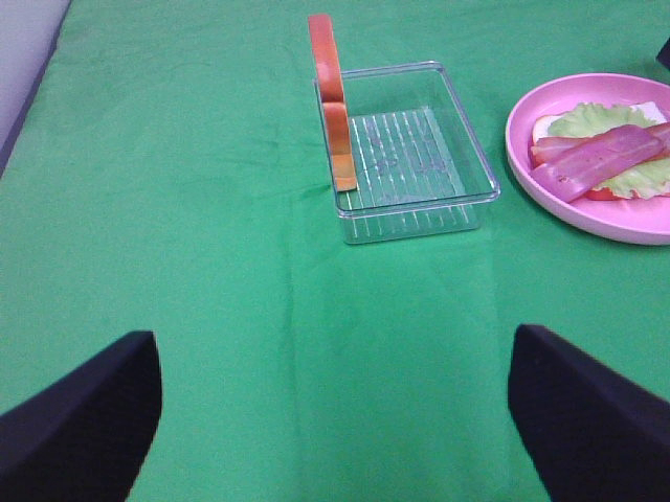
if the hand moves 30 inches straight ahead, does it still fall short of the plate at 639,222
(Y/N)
N.
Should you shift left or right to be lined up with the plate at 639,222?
The plate at 639,222 is positioned to the gripper's right.
